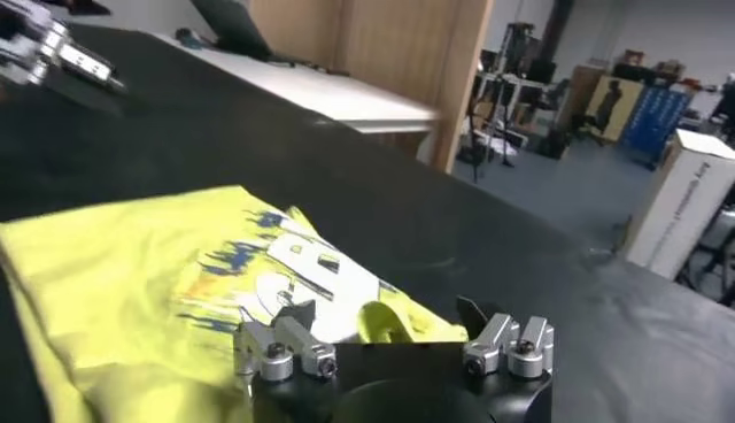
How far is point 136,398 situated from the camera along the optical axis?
0.168 m

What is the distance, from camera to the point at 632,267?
45.8 centimetres

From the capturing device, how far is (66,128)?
0.500 meters

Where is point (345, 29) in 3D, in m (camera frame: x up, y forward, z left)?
(1.070, 2.142, 0.137)

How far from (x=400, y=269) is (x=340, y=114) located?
0.698 m

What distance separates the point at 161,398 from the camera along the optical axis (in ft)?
0.564

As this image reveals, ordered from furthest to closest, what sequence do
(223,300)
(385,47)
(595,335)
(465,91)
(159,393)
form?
(385,47) → (465,91) → (595,335) → (223,300) → (159,393)

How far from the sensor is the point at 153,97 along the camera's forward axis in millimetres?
731

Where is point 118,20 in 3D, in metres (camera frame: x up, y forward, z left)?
(1.570, 2.981, 1.993)

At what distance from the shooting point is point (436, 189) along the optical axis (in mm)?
569

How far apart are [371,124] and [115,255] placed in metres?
0.851

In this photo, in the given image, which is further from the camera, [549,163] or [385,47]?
[549,163]

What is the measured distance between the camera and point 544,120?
20.501 feet

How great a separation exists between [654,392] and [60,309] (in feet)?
1.312

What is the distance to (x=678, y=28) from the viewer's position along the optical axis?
5949 millimetres

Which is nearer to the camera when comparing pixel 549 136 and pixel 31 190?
pixel 31 190

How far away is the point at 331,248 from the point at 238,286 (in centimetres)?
7.3

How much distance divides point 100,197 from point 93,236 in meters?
0.123

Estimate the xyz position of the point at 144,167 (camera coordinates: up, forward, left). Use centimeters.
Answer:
(6.0, 44.9, 26.9)

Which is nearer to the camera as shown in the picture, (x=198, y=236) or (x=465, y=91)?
(x=198, y=236)

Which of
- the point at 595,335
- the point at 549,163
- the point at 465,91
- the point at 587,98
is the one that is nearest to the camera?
the point at 595,335

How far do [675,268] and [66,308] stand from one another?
1.214 metres

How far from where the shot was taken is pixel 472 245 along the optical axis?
43.2 centimetres
